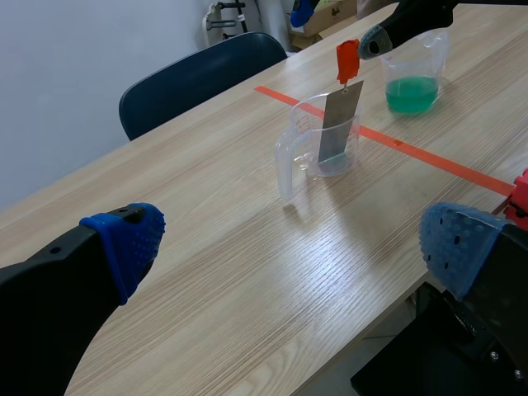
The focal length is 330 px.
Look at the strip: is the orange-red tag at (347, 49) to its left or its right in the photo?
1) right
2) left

2) left

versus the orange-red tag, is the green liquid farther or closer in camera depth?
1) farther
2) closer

1) farther

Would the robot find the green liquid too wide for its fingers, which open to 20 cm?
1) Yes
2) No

2) No

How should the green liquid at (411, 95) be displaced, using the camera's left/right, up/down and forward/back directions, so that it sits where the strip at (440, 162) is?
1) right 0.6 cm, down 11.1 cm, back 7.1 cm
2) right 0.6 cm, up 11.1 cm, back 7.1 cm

1) right 0.6 cm, down 11.1 cm, back 7.1 cm

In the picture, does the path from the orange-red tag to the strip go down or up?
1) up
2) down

2) down

